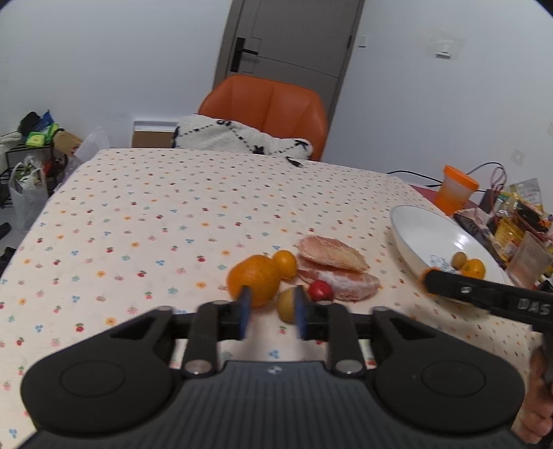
viewer distance to pixel (286, 216) (centimetres) = 32.9
larger camera distance the orange cup at (456, 189) or the red fruit at (319, 290) = orange cup
closest to lens, the yellow-green fruit at (286, 306) or the orange chair at (265, 110) = yellow-green fruit
pixel (160, 169) distance from the red fruit at (319, 290) (centimetres) = 30.5
estimated depth of the white cushion at (242, 138) (centimetres) = 81.4
